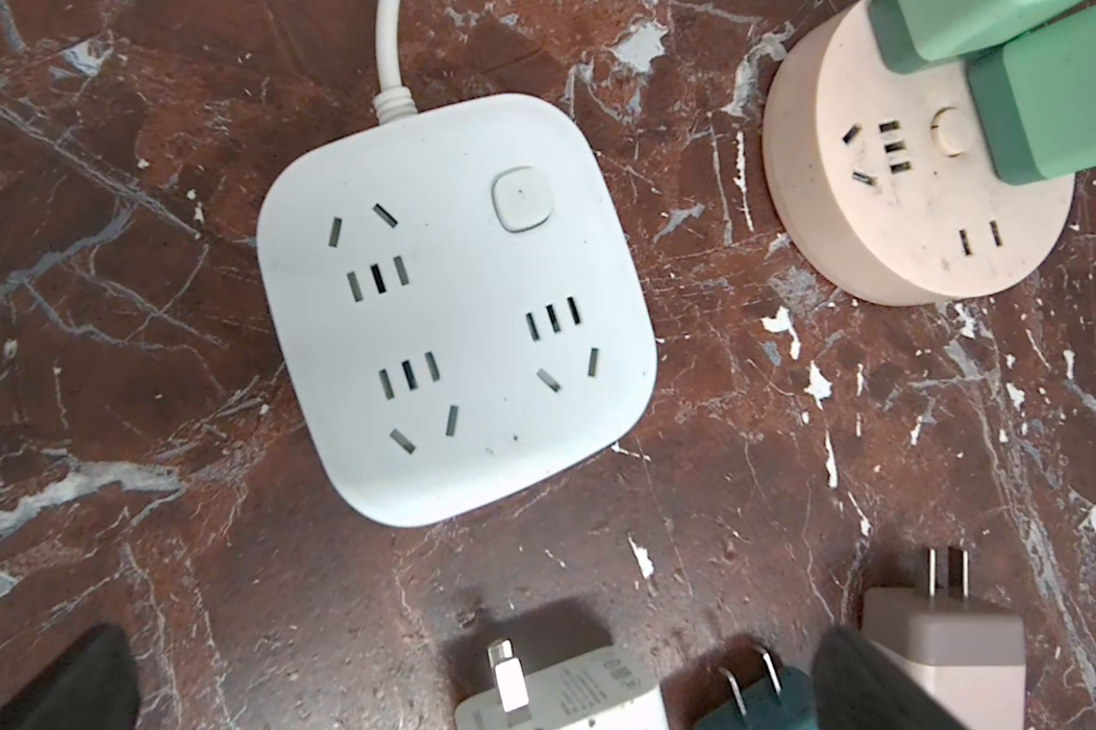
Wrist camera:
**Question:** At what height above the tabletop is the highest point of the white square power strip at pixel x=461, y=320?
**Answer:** ~31 millimeters

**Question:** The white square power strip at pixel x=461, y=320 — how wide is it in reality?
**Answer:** ~97 millimeters

